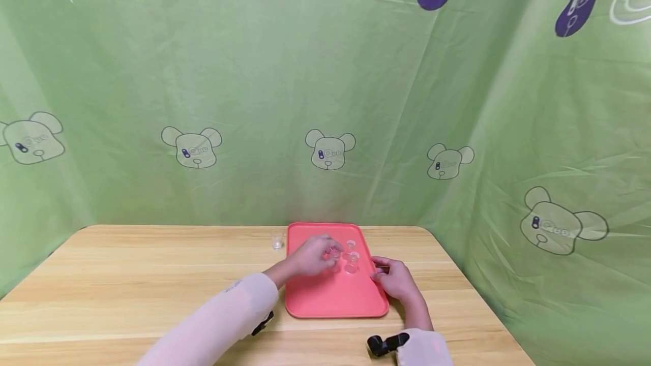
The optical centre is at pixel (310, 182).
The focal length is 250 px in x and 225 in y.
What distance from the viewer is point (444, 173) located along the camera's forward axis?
675mm

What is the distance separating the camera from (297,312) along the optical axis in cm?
49.9

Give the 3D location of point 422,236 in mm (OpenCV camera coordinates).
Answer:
(344, 185, 753)

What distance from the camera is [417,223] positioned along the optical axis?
2.545ft

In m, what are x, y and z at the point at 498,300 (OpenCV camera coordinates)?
(0.424, 0.298, 0.554)

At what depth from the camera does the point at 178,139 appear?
1.790 ft

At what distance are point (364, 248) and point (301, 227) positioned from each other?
19.1 cm

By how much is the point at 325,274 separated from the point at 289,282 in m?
0.092

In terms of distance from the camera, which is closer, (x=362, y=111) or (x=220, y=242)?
(x=362, y=111)

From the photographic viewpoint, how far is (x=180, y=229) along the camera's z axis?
656 mm

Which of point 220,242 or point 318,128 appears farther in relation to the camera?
point 220,242

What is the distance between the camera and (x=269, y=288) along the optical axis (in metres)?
0.403

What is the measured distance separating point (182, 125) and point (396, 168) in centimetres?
53.0

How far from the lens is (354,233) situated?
2.363ft

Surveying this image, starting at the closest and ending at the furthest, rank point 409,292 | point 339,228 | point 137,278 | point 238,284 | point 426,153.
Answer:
point 238,284 → point 409,292 → point 137,278 → point 426,153 → point 339,228

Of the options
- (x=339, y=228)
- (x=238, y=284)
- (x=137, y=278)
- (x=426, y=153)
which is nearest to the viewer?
(x=238, y=284)

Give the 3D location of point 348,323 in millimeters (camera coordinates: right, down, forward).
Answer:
(77, 317, 493)

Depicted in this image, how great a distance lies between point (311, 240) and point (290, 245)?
0.158 metres

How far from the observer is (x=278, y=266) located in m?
0.470

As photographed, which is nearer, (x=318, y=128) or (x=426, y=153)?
(x=318, y=128)

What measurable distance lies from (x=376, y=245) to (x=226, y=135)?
523 millimetres

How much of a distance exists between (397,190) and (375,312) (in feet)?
1.157

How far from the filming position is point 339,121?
566 millimetres
